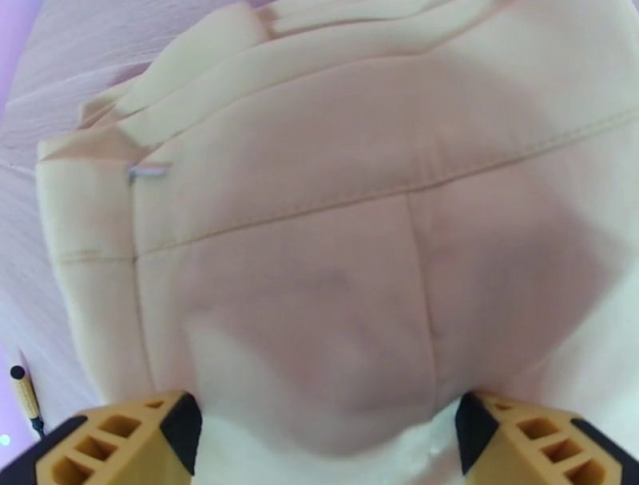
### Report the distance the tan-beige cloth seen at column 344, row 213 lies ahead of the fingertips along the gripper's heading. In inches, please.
roughly 1.2 in

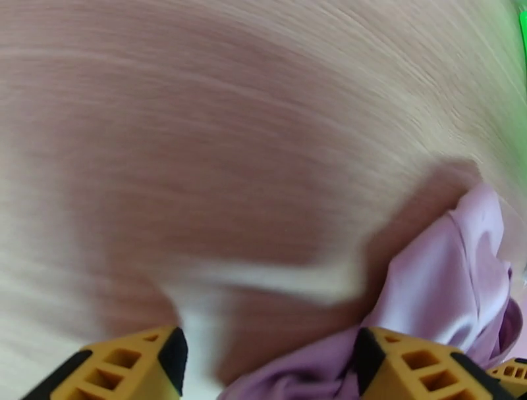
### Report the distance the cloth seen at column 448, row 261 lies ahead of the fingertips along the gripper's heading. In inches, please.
roughly 1.2 in

